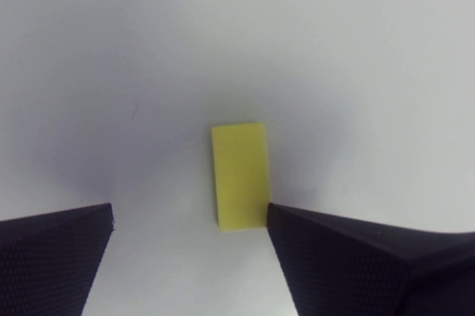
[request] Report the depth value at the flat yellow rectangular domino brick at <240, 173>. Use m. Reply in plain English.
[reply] The estimated depth of the flat yellow rectangular domino brick at <240, 173> from the camera is 0.117 m.
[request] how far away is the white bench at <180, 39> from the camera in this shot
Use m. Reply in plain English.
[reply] Looking through the camera, the white bench at <180, 39> is about 0.130 m away.
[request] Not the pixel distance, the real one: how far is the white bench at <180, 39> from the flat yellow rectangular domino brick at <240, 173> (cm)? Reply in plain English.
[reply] The white bench at <180, 39> and the flat yellow rectangular domino brick at <240, 173> sit about 6.3 cm from each other.
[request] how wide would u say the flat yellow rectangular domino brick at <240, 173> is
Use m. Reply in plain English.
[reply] The breadth of the flat yellow rectangular domino brick at <240, 173> is about 0.021 m.
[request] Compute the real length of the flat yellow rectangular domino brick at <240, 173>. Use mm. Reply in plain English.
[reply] From one end to the other, the flat yellow rectangular domino brick at <240, 173> is roughly 42 mm.
